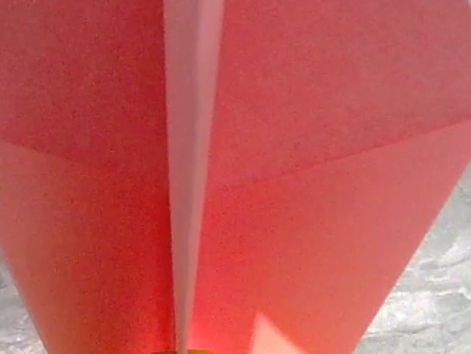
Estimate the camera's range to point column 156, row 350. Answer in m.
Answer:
0.085 m, roughly.
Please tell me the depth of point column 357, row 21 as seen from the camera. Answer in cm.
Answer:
Somewhere near 7.5 cm.
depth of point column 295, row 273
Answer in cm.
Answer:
It's 8.2 cm away.
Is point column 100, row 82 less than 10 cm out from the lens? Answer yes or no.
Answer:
Yes.
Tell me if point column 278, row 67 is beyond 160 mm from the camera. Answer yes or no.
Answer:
No.
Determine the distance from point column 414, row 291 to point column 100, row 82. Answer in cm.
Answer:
roughly 13.3 cm
